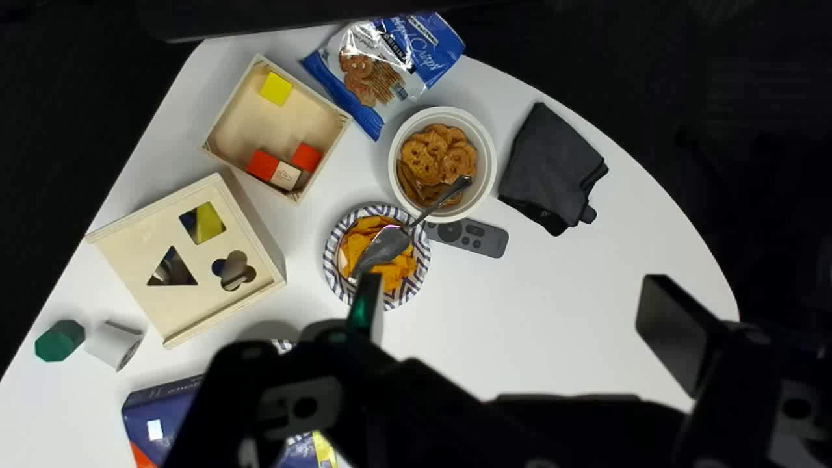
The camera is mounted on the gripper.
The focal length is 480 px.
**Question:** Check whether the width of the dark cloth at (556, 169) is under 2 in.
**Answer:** No

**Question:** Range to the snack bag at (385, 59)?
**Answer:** Judging by eye, the snack bag at (385, 59) is 25.0 in from the camera.

